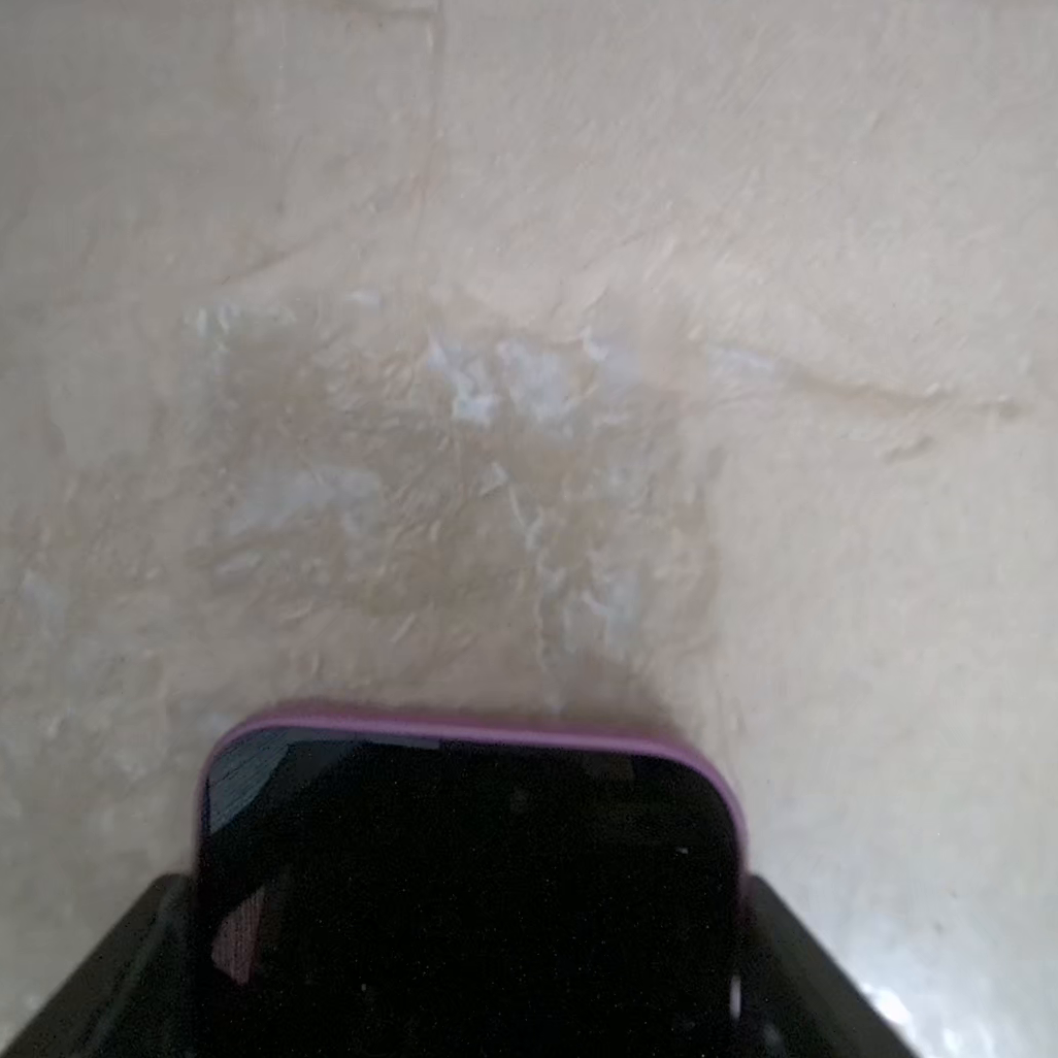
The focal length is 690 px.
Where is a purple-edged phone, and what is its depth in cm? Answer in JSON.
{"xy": [465, 920], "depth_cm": 9.0}
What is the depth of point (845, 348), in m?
0.095
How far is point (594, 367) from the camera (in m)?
0.095
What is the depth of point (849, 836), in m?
0.095
